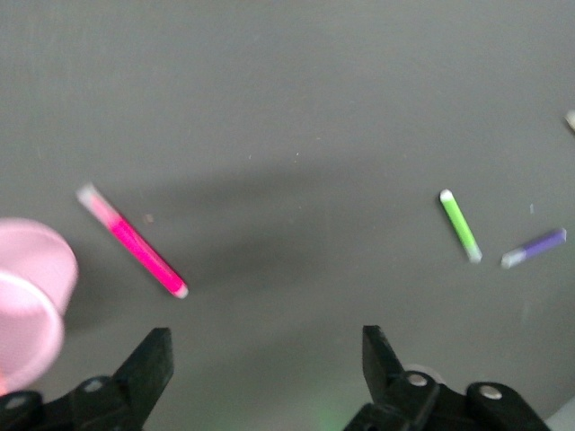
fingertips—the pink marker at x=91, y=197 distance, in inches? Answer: The fingertips are 8.8 in from the pink marker at x=91, y=197.
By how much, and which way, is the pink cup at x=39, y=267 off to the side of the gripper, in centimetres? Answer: 17.6 cm to the left or so.
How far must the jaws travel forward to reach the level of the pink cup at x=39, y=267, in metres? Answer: Still 0.093 m.
